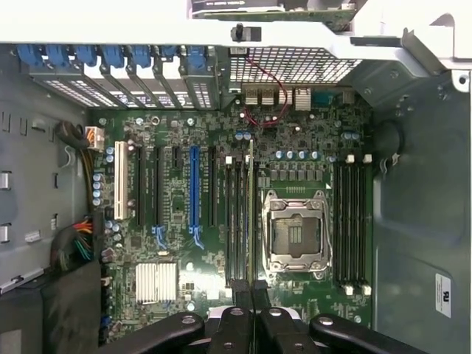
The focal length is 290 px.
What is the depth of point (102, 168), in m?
0.33
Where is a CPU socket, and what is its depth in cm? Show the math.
Location: (296, 237)
Endpoints: (296, 199), (296, 271)
Apparent size = 271 - 199 = 72 px
Physical size ≈ 8.2 cm
Distance = focal length · physical size / apparent size = 290 · 8.2 / 72 = 33.0 cm
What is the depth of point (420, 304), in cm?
25.6
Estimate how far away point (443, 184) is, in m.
0.22
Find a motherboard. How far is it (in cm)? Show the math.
Location: (214, 198)
Endpoints: (105, 223), (372, 208)
Apparent size = √((372 - 105)² + (223 - 208)²) = 267 px
Physical size ≈ 30.5 cm
Distance = focal length · physical size / apparent size = 290 · 30.5 / 267 = 33.1 cm
